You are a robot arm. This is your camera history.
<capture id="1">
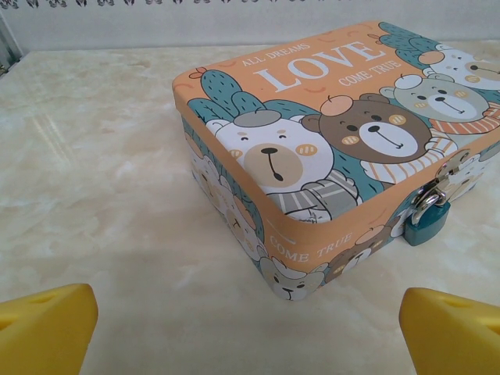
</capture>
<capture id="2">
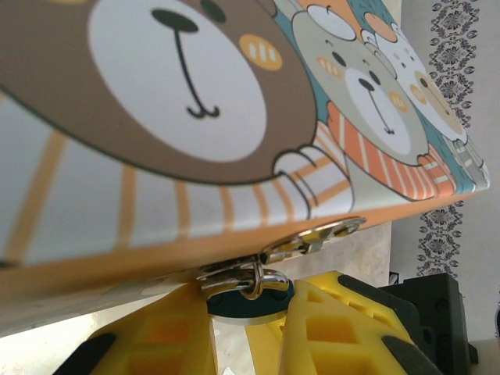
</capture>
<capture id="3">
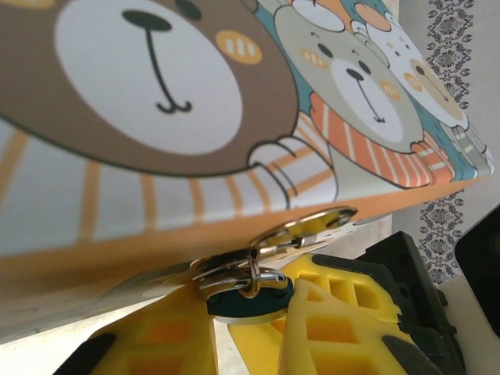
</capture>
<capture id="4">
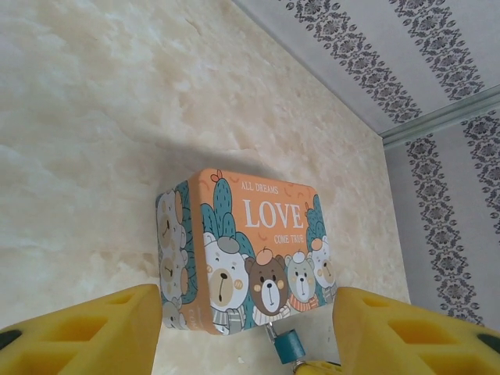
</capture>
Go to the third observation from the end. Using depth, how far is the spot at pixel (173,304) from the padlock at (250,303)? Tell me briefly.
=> approx 2.0cm
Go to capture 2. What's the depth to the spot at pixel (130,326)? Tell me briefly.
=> Roughly 6.7cm from the viewpoint.
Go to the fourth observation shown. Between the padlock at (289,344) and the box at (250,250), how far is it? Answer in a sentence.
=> My estimate is 12.1cm.
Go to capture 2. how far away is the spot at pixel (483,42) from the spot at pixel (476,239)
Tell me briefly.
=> Straight line: 34.5cm.
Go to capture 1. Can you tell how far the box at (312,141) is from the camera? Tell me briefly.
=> 13.6cm or so.
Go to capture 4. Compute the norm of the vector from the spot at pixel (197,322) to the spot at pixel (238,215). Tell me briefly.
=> Estimated: 8.9cm.
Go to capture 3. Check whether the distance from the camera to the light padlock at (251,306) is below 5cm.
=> No
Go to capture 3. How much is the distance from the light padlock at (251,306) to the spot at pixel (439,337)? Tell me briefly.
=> About 9.0cm.
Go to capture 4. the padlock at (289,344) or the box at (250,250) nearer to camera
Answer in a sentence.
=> The box is in front.
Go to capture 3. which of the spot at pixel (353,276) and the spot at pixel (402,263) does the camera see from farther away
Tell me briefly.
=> The spot at pixel (402,263), I'd say.
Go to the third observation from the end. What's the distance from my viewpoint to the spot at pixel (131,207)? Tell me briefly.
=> 3.8cm from the camera.
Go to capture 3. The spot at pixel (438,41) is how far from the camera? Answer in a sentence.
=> It's 57.7cm away.
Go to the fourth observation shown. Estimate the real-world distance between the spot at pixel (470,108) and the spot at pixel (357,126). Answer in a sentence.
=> The distance is about 28.3cm.
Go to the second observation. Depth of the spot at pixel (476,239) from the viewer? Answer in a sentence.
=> Its depth is about 55.6cm.
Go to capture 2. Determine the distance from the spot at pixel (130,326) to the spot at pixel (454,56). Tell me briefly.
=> About 68.2cm apart.
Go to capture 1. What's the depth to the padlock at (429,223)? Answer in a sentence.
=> I'd say 16.7cm.
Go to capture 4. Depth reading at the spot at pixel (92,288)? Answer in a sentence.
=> It's roughly 23.3cm from the lens.
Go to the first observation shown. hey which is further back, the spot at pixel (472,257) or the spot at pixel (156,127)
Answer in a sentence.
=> The spot at pixel (156,127) is deeper.
